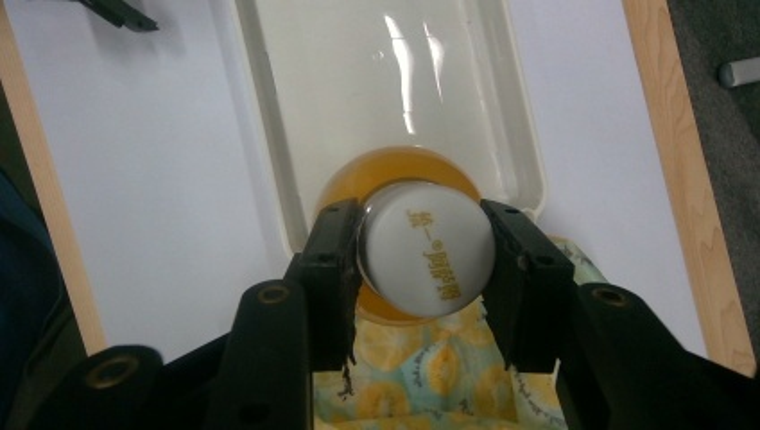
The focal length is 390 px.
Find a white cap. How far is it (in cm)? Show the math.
Location: (425, 237)
Edge pixels: (361, 236), (491, 264)
Size in the image = sqrt((491 - 361)**2 + (264 - 236)**2) = 133 px
Actual size ~ 3.1 cm
Depth = focal length * actual size / size in the image = 390 * 3.1 / 133 = 9.1 cm
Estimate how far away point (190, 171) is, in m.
0.296
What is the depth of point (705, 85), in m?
1.134
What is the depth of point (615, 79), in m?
0.360
